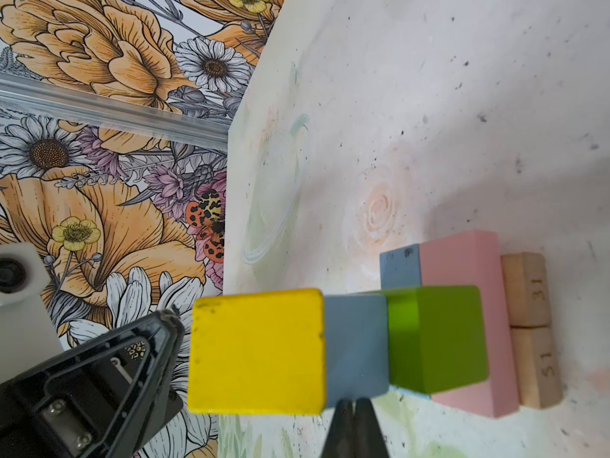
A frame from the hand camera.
Which object has the greater depth, the surface at (223, 222) or the surface at (531, 63)? The surface at (223, 222)
Need to know how much deeper the surface at (203, 87) is than the surface at (526, 398). Around 21.8in
Compute the depth of the surface at (276, 456) in camera coordinates. Around 13.9in
Find the depth of the surface at (106, 319). Around 25.3in
Tell me how far into the scene the surface at (421, 274) sits, measured from the camera. Around 5.2in
Find the real distance, not the image one, between the surface at (421, 274) and the surface at (526, 398). Around 2.1in
I want to know how far the surface at (276, 456) is from the surface at (223, 222). Around 19.6in
